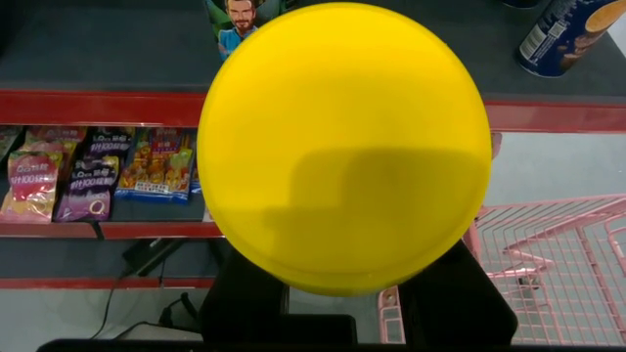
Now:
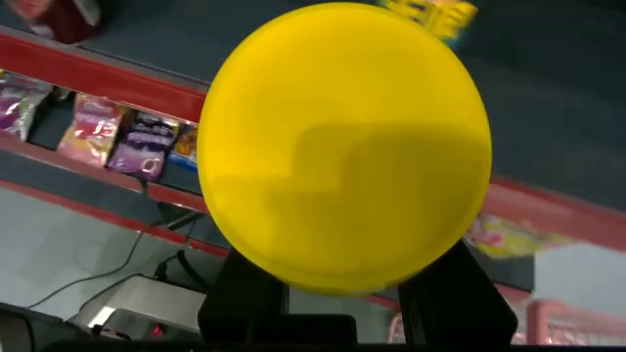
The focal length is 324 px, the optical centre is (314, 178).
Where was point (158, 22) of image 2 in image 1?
[54, 49]
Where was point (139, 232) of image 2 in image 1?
[109, 289]
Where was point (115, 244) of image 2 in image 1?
[89, 309]
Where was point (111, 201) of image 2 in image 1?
[73, 267]
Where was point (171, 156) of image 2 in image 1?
[117, 193]
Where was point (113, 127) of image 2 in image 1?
[53, 182]
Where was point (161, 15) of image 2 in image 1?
[55, 43]
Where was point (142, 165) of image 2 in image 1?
[90, 209]
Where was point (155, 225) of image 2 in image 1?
[124, 276]
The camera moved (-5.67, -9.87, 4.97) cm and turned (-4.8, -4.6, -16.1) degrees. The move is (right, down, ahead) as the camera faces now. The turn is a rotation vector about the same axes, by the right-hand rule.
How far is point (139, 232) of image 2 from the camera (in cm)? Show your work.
In image 1: (109, 289)
Lens distortion: small
Without the rotation = (109, 289) rotated by (4.8, 4.6, 16.1) degrees = (129, 202)
Parallax in y = 202 − 232 = -30 px
Pixels from centre = 202 − 178 = 24 px
Depth = (focal length × move down − pixels from centre × move ahead) ÷ parallax = (324 × (-9.87) − 24 × 4.97) ÷ (-30) = (-3197.88 − 119.28) ÷ (-30) = -3317.16 ÷ (-30) = 110.6 cm
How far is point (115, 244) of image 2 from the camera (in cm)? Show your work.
In image 1: (89, 309)
Lens distortion: small
Without the rotation = (89, 309) rotated by (4.8, 4.6, 16.1) degrees = (108, 214)
Parallax in y = 214 − 244 = -30 px
Pixels from centre = 214 − 178 = 36 px
Depth = (focal length × move down − pixels from centre × move ahead) ÷ parallax = (324 × (-9.87) − 36 × 4.97) ÷ (-30) = (-3197.88 − 178.92) ÷ (-30) = -3376.8 ÷ (-30) = 112.6 cm
